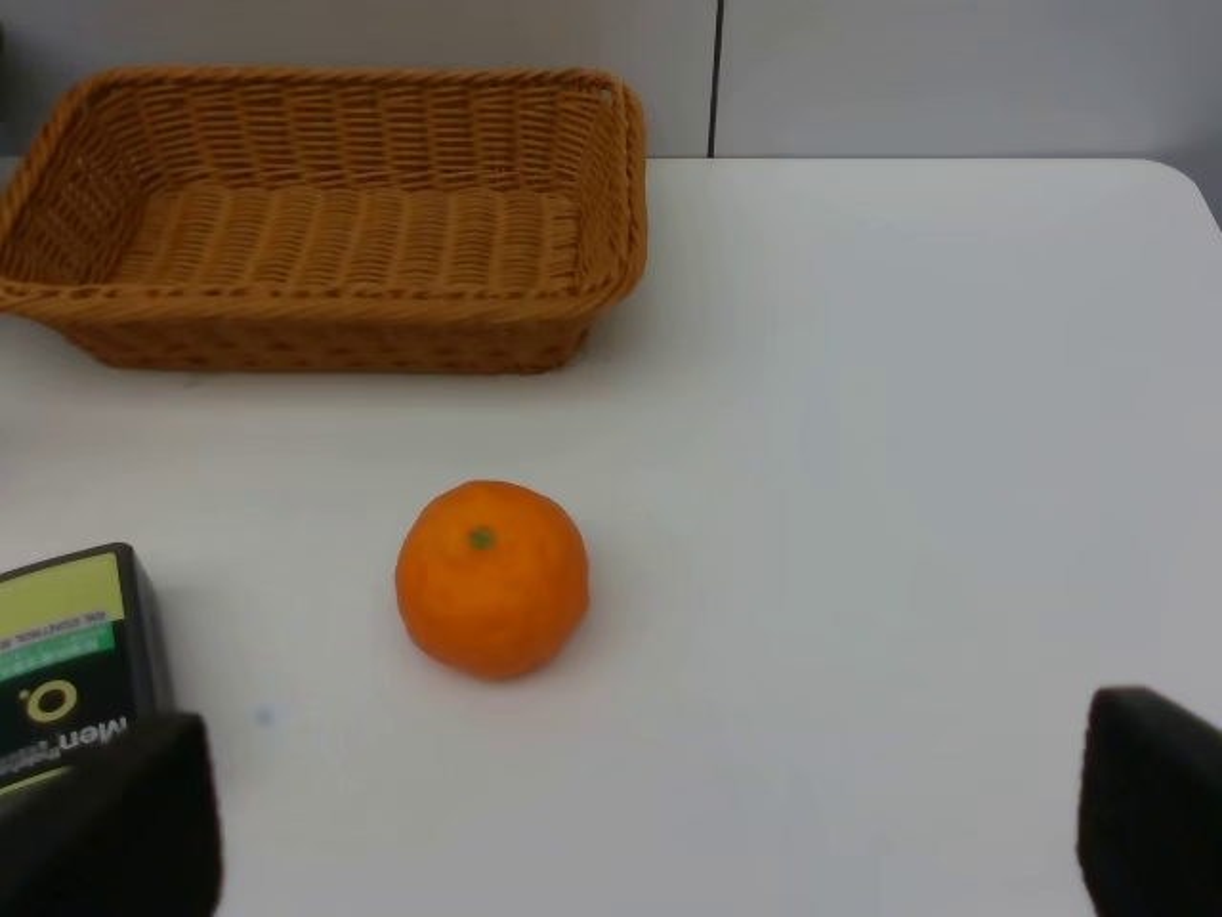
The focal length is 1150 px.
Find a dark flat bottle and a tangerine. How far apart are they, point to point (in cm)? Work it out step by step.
Dark flat bottle: pixel (67, 660), depth ≈ 40.4 cm
Tangerine: pixel (491, 579), depth ≈ 40.2 cm
Difference across the image ≈ 14.9 cm
Depth difference = 40.4 − 40.2 = 0.2 cm
Total distance = √(difference across the image² + depth difference²) = √(14.9² + 0.2²) = 14.9 cm
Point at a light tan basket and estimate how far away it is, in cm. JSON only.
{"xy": [327, 325], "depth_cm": 50.9}
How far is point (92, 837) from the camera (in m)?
0.095
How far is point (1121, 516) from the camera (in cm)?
49.5
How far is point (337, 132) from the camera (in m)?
0.636
